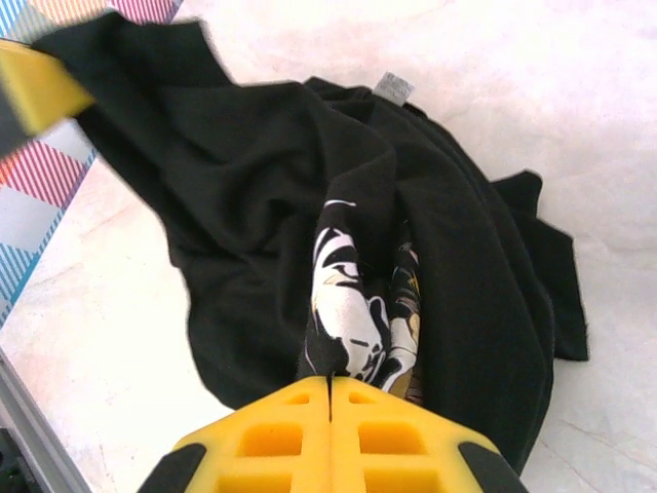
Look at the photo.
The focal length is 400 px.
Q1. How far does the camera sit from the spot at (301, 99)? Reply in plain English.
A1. It's 19.4 cm away.

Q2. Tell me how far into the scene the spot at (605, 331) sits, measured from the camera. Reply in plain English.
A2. I'd say 22.4 cm.

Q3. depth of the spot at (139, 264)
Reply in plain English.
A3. The depth is 48.5 cm.

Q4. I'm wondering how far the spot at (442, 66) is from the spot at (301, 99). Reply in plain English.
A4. 21.1 cm

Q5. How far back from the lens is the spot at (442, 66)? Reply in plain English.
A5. 34.9 cm from the camera.

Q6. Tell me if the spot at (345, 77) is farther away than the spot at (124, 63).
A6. Yes

